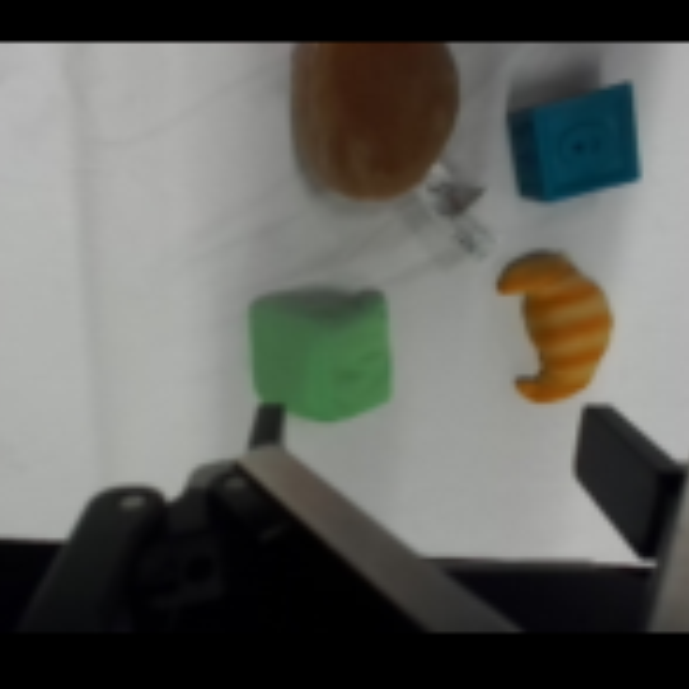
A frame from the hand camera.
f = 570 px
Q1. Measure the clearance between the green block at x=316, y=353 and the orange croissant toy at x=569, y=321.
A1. roughly 0.08 metres

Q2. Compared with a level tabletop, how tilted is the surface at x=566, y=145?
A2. roughly 3 deg

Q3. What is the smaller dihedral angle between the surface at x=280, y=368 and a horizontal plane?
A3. roughly 36 deg

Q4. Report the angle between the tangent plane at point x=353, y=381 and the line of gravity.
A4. roughly 56 deg

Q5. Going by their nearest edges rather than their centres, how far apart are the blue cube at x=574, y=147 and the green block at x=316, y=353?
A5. roughly 0.11 metres

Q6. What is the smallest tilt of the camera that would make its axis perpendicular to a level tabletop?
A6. roughly 18 deg

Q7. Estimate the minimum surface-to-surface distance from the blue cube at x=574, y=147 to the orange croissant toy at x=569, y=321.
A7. roughly 0.04 metres

